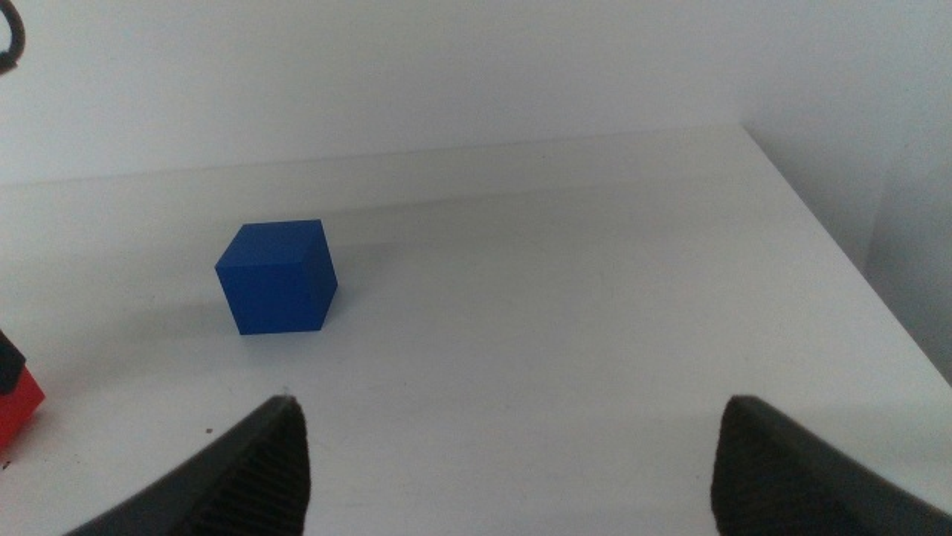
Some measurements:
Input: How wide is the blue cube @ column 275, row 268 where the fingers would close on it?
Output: 7.1cm
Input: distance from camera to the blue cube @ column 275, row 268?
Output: 39.1cm
